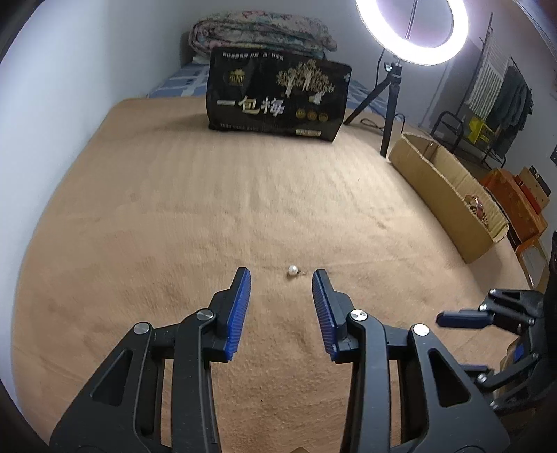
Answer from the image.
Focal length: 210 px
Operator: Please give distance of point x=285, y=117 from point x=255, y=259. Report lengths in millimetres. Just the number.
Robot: 254
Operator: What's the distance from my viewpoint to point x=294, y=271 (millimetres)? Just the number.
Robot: 193
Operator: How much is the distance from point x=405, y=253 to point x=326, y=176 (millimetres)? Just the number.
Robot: 152
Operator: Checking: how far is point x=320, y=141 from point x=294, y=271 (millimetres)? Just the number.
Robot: 268
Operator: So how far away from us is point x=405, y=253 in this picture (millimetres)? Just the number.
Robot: 231
